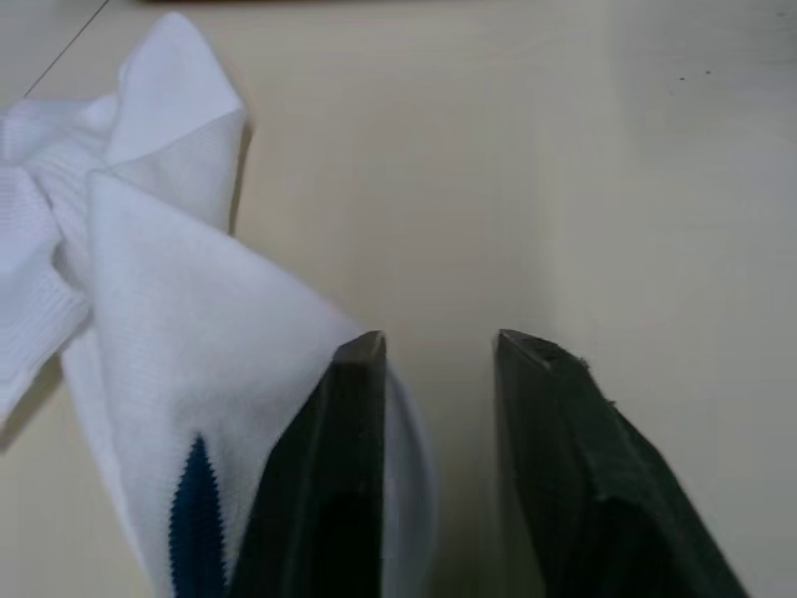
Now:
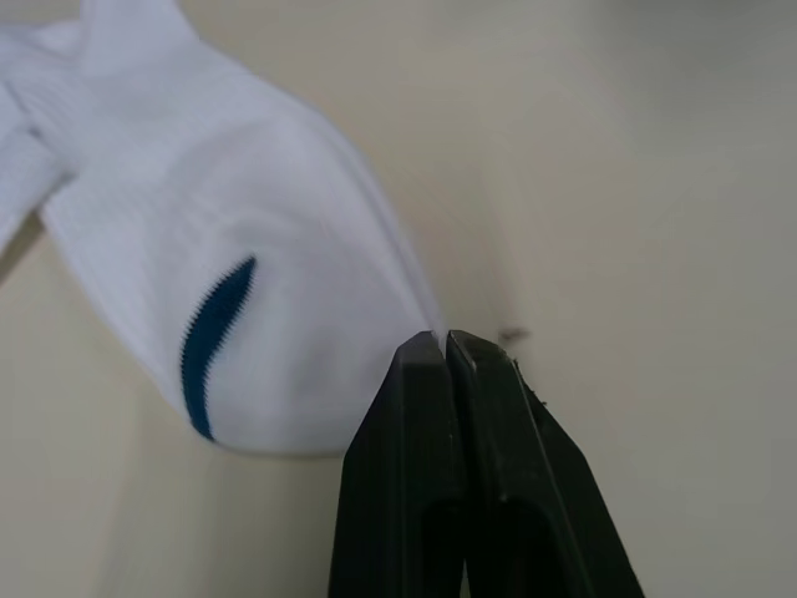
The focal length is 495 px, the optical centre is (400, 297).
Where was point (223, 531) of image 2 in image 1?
out of view
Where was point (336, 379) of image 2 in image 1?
out of view
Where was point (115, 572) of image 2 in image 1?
out of view
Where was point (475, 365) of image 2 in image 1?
on the gripper
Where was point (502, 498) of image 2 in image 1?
on the gripper
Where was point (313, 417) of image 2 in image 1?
out of view
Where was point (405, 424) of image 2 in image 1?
on the gripper
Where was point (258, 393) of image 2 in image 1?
out of view
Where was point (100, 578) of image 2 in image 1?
out of view
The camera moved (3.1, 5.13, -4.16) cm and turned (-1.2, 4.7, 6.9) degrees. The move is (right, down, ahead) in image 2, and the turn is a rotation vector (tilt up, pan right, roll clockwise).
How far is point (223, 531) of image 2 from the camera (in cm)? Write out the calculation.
Same point in image 1: out of view, so can't triangulate
Depth by eye ≈ 9.7 cm
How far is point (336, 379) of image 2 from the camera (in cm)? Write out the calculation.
Same point in image 1: out of view, so can't triangulate
Depth by eye ≈ 10.3 cm
